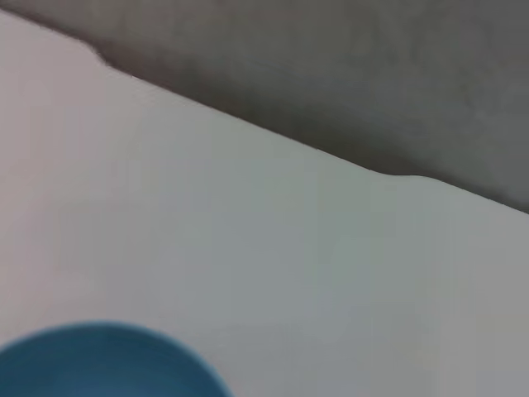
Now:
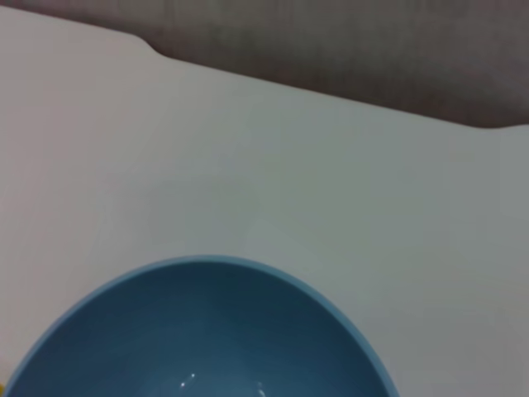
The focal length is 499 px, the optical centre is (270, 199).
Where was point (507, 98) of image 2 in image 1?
[407, 152]
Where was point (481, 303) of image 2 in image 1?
[360, 318]
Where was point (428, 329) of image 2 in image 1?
[312, 335]
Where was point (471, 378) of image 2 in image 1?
[342, 379]
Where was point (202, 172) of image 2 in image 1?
[130, 176]
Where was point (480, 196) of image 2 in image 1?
[373, 230]
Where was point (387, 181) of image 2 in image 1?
[297, 207]
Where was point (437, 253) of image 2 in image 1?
[330, 272]
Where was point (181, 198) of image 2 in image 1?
[106, 197]
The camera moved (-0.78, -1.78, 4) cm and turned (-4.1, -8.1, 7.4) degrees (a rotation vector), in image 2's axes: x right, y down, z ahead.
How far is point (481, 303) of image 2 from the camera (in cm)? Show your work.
In image 1: (360, 318)
Lens distortion: small
With the camera's turn undone = (360, 318) rotated by (4.1, 8.1, -7.4) degrees = (446, 267)
Parallax in y = 267 - 303 = -36 px
Pixels from centre = 267 - 199 = 68 px
Depth = (focal length * move down - pixels from centre * move ahead) / parallax = (499 * (-1.78) - 68 * 4) / (-36) = (-888.22 - 272) / (-36) = -1160.22 / (-36) = 32.2 cm
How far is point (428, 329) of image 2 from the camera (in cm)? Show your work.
In image 1: (312, 335)
Lens distortion: small
With the camera's turn undone = (312, 335) rotated by (4.1, 8.1, -7.4) degrees = (398, 289)
Parallax in y = 289 - 329 = -40 px
Pixels from centre = 289 - 199 = 90 px
Depth = (focal length * move down - pixels from centre * move ahead) / parallax = (499 * (-1.78) - 90 * 4) / (-40) = (-888.22 - 360) / (-40) = -1248.22 / (-40) = 31.2 cm
